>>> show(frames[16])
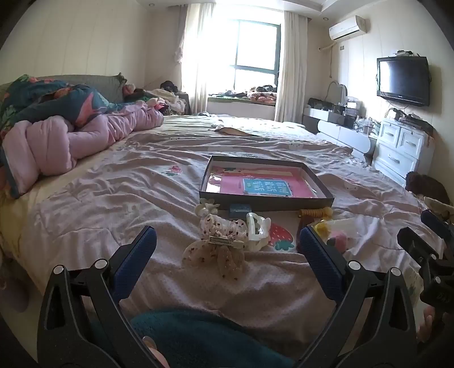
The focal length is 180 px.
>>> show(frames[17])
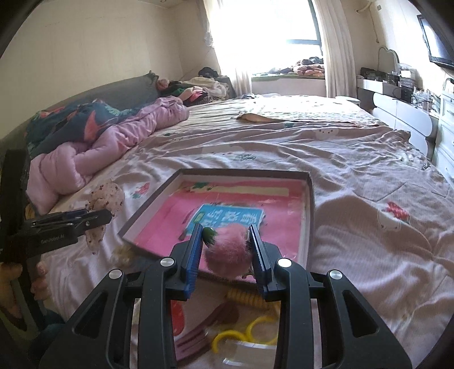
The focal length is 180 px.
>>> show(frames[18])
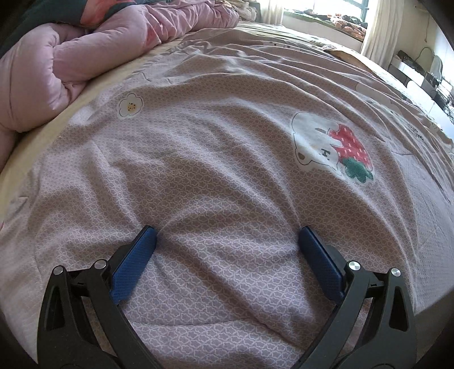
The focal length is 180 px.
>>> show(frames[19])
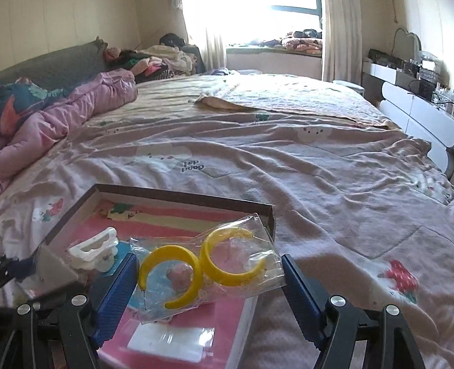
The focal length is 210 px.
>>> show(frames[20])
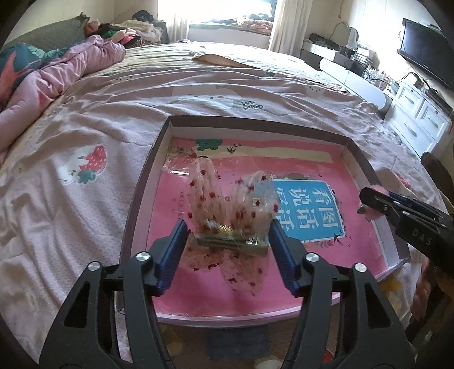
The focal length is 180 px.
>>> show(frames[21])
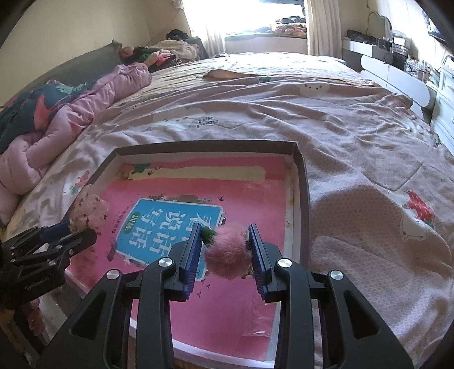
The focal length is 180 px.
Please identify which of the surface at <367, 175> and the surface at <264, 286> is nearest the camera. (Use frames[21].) The nearer one is the surface at <264, 286>.
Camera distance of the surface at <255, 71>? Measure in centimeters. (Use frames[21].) 61.9 centimetres or so.
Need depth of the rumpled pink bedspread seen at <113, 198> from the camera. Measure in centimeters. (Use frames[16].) Approximately 33.0 centimetres.
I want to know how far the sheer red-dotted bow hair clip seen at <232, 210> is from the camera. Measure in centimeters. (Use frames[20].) Depth: 12.4 centimetres.
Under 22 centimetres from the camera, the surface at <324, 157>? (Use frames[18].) Yes.
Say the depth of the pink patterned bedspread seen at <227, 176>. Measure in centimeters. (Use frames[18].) Close to 11.1 centimetres.
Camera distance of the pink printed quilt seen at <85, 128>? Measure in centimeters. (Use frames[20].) Roughly 22.7 centimetres from the viewpoint.
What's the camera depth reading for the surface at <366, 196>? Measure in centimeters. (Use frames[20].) Roughly 13.9 centimetres from the viewpoint.
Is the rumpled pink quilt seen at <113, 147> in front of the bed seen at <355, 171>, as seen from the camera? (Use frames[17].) No.
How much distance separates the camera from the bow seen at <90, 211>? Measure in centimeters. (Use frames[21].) Maybe 15.9 centimetres.
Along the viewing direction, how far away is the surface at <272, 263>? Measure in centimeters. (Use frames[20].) Close to 14.1 centimetres.
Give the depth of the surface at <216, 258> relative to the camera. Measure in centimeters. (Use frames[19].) I'd estimate 10.6 centimetres.
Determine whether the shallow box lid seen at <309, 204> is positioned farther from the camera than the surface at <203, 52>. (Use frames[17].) No.
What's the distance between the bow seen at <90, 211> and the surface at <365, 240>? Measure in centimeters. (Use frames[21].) The distance is about 29.8 centimetres.
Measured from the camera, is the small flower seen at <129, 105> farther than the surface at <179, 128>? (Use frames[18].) Yes.
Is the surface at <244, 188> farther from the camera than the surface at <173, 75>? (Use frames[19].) No.
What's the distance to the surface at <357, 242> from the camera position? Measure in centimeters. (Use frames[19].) The camera is 23.3 centimetres from the surface at <357, 242>.
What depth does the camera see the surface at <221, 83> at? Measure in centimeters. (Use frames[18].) Depth: 17.9 centimetres.
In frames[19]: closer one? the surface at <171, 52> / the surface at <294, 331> Going with the surface at <294, 331>.
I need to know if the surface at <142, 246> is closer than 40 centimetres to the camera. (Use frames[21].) Yes.
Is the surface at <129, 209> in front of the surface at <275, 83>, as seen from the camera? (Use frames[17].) Yes.
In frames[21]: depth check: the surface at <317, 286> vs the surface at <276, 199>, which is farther The farther one is the surface at <276, 199>.
